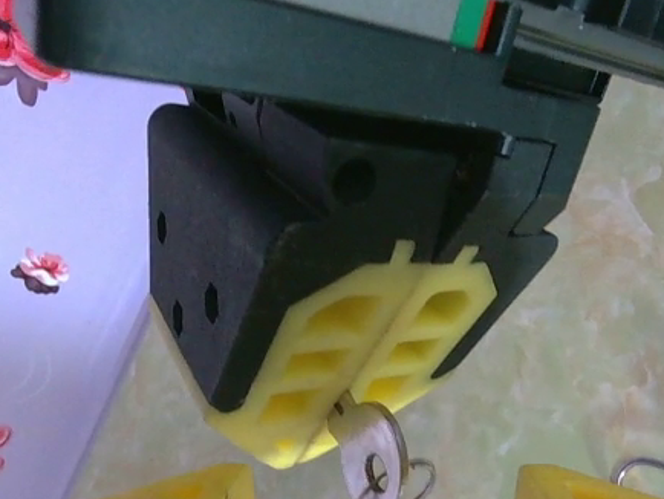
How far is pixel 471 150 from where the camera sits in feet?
0.263

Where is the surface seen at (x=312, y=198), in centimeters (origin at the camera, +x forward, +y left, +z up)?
(7.5, 0.2, 0.6)

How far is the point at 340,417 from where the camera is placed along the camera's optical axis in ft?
0.351

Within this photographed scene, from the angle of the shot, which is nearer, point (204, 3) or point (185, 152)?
point (204, 3)

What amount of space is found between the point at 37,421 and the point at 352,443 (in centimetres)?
51.7

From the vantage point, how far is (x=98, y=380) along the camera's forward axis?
1.894 ft

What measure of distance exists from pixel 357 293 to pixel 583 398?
0.940 feet

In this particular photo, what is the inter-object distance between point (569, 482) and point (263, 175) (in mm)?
60

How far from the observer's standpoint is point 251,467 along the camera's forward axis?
0.431 m

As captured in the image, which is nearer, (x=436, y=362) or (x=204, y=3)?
(x=204, y=3)

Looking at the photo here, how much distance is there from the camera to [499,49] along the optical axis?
0.224 feet

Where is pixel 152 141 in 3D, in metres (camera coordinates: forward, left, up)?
(0.111, 0.032, 0.019)

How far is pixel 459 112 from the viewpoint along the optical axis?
0.070m

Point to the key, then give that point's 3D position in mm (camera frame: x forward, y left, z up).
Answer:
(374, 440), at (102, -7, -33)

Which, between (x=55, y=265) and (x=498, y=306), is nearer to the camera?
(x=498, y=306)

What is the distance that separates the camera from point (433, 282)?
0.089 m

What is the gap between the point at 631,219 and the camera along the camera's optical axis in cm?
35.7
